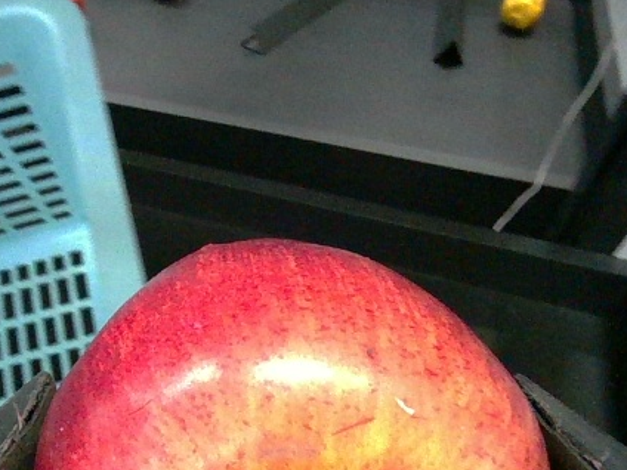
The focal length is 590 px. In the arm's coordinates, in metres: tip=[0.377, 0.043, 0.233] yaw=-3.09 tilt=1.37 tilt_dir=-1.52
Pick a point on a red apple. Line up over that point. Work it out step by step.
Red apple: at (292, 393)
Going straight down, the gripper lands at: (278, 397)
Error right in the picture ≈ -0.002 m
Error up in the picture ≈ -0.020 m
Picture right, in the arm's axes = (cos(yaw), sin(yaw)) = (cos(-3.09), sin(-3.09)) = (-0.999, -0.052)
Picture up, in the arm's axes = (-sin(yaw), cos(yaw)) = (0.052, -0.999)
Move = error right × picture right + error up × picture up = -0.002 × (-0.999, -0.052) + (-0.020) × (0.052, -0.999) = (0.001, 0.020) m
Goal = tip + move = (0.377, 0.043) + (0.001, 0.020) = (0.378, 0.063) m
Length of the move = √(0.001² + 0.020²) = 0.02002 m
Lined up before the move (within 0.02 m)? 0.02002 ≥ 0.02, so no
